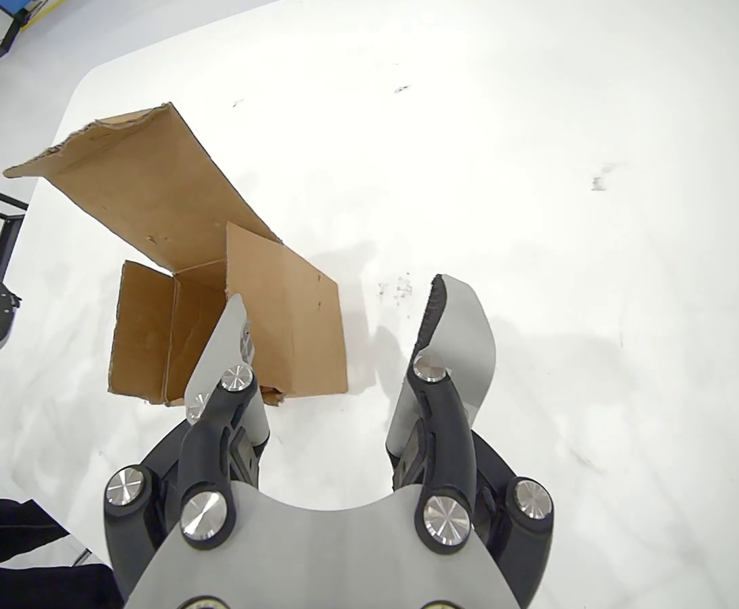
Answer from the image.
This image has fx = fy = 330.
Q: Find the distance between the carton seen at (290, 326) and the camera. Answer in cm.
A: Depth: 16.8 centimeters.
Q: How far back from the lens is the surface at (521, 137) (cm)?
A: About 21.9 centimeters from the camera.
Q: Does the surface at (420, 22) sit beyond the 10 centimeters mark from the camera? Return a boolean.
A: True
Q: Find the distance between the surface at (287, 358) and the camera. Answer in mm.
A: Roughly 157 millimeters from the viewpoint.
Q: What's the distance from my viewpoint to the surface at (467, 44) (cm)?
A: The surface at (467, 44) sits about 24.4 centimeters away.
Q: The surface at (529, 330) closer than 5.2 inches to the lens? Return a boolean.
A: False
